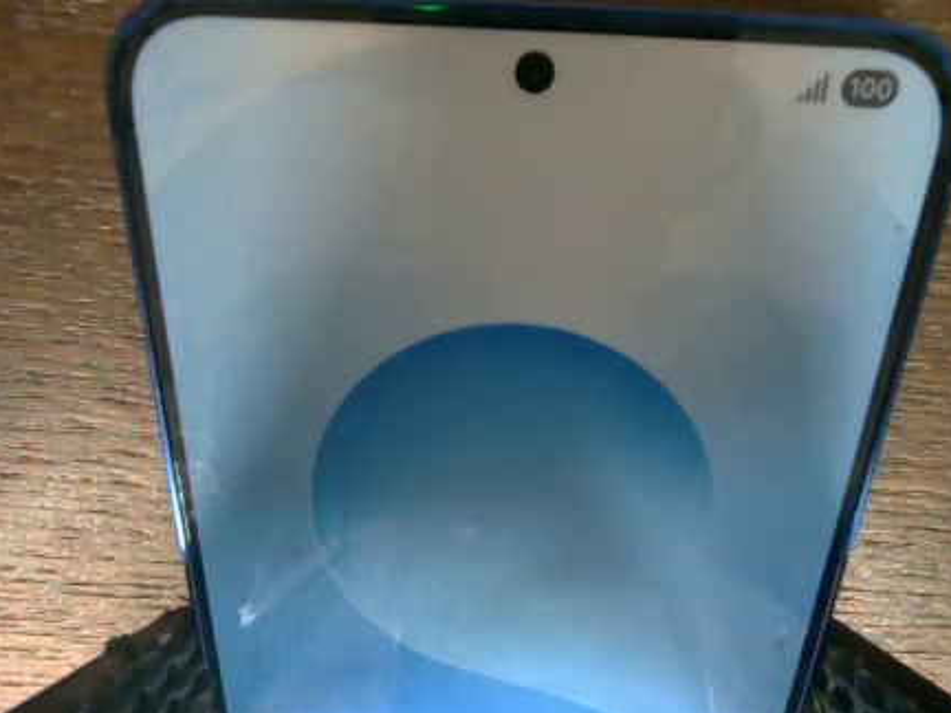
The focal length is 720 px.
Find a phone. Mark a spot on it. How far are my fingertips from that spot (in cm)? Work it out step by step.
Where the fingertips would meet: pixel (514, 650), depth ≈ 9.5 cm
Phone: pixel (536, 234), depth ≈ 6.6 cm
Ahead = object depth − fingertip depth = 6.6 − 9.5 = -2.9 cm
Right of the fingertips ≈ 0.2 cm
Down from the fingertips ≈ -4.9 cm
Total distance = √(ahead² + right² + down²) = √((-2.9)² + 0.2² + (-4.9)²) = 5.7 cm
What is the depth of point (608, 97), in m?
0.062
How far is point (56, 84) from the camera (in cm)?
7.2
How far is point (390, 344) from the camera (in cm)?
7.0
